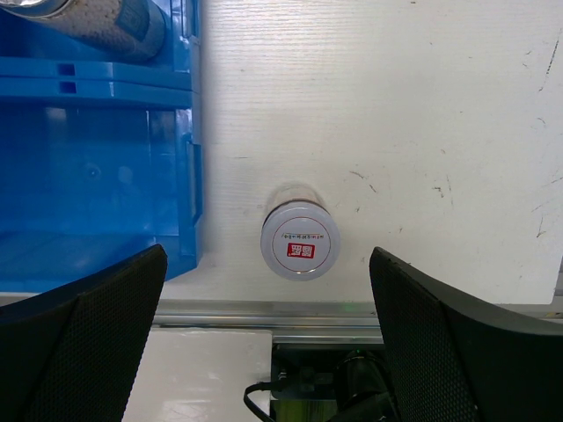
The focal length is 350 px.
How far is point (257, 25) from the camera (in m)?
0.310
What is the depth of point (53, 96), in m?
0.220
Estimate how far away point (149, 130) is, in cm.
33.1
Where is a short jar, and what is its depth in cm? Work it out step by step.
Position in the image: (299, 240)
Opposite edges: (262, 229), (339, 236)
Size in the image = sqrt((339 - 262)^2 + (236 - 229)^2) = 77 px
Real size: about 5.9 cm
Depth = focal length * real size / size in the image = 350 * 5.9 / 77 = 26.8 cm
